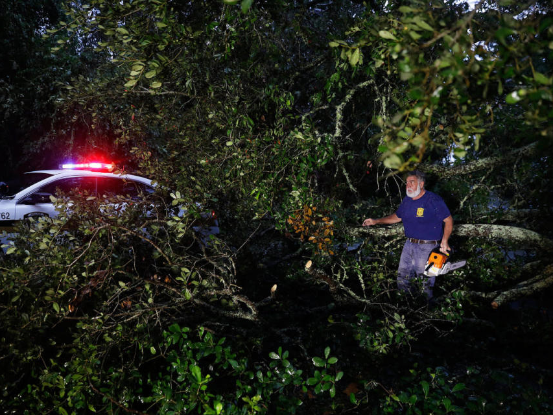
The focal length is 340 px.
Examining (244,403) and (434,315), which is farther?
(434,315)

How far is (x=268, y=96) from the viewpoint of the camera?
14.4 ft

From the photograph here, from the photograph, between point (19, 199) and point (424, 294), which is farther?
point (19, 199)

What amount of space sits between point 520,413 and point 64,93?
6146 mm

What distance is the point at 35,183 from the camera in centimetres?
616

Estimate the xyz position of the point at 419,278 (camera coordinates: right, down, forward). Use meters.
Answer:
(1.69, 0.84, 4.08)

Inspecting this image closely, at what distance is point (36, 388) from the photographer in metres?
2.63

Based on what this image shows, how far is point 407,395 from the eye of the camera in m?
2.60

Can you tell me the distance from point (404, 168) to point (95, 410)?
2858mm

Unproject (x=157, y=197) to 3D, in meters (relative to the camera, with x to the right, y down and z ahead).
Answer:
(-1.62, -0.14, 4.50)

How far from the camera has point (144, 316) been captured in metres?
3.20

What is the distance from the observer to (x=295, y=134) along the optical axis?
11.9 feet

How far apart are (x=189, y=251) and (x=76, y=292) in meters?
1.53

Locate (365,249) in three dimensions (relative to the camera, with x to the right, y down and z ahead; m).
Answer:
(1.40, 0.65, 5.33)

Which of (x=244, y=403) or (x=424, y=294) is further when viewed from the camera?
(x=424, y=294)

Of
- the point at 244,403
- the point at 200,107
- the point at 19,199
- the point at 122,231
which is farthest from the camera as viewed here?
the point at 19,199

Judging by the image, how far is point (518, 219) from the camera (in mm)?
5458

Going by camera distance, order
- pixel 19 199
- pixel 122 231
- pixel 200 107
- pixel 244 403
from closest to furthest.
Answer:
pixel 244 403
pixel 122 231
pixel 200 107
pixel 19 199

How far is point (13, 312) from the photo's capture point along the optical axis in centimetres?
293

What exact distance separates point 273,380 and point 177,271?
1.57 m

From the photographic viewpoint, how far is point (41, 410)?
102 inches

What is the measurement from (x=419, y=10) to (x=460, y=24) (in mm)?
227

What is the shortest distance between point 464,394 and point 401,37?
2.95 metres
